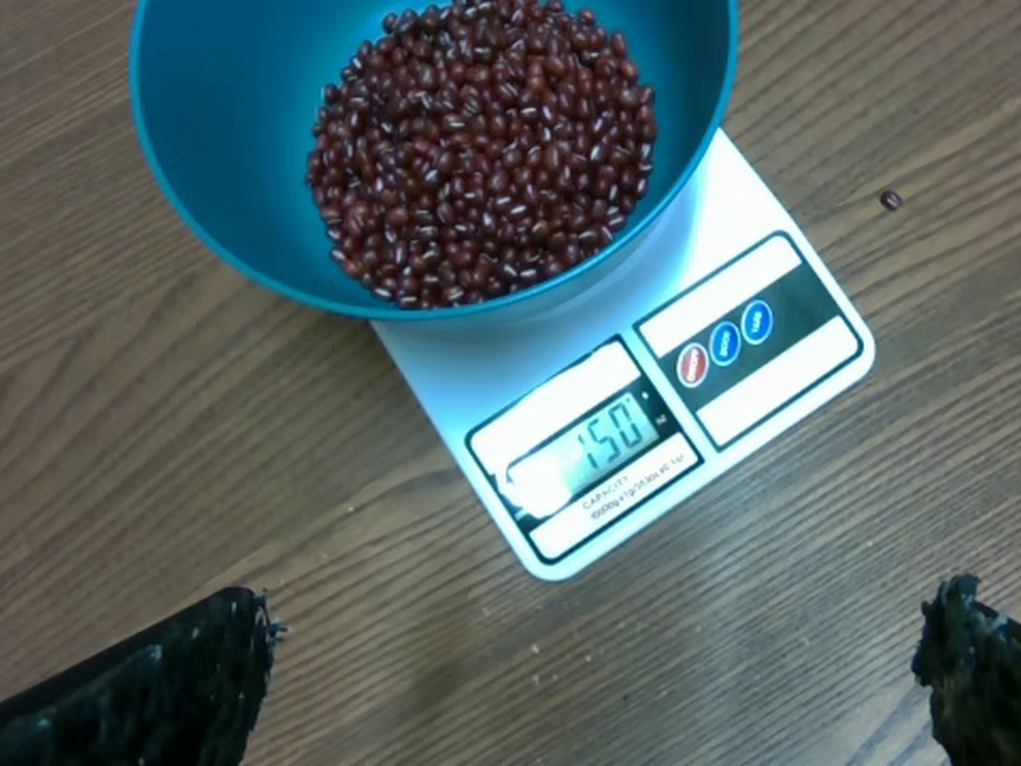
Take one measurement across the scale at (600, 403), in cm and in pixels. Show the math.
True span ≈ 15.2 cm
Edge pixels: (457, 460), (804, 236)
Span in pixels = √((804 − 457)² + (460 − 236)²) = 413 px
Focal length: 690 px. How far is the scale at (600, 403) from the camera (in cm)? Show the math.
Depth = focal length × true span ÷ span in pixels = 690 × 15.2 ÷ 413 = 25.4 cm
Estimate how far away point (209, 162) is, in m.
0.20
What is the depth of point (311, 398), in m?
0.27
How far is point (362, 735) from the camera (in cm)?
24.8
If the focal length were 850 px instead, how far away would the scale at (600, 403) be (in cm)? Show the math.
Depth = focal length × true span ÷ span in pixels = 850 × 15.2 ÷ 413 = 31.3 cm
